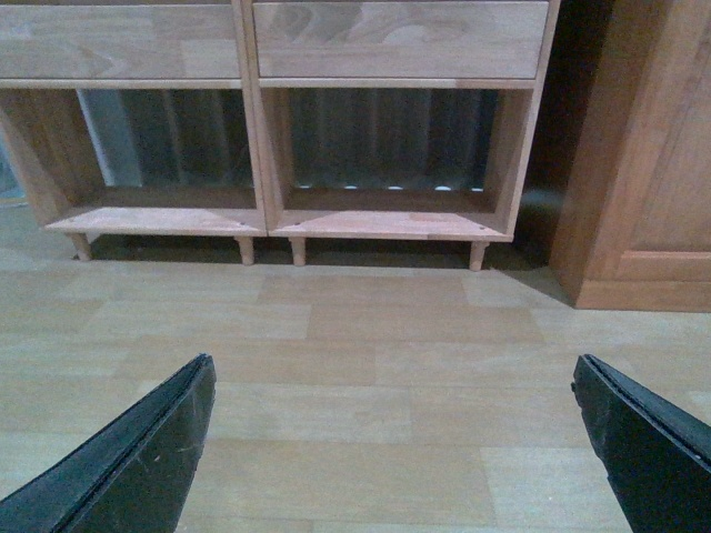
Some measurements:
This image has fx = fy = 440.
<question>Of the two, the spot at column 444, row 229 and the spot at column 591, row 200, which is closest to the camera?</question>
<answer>spot at column 591, row 200</answer>
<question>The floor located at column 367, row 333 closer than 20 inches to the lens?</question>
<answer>nope</answer>
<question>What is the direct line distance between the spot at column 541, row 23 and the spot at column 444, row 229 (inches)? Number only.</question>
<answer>18.9</answer>
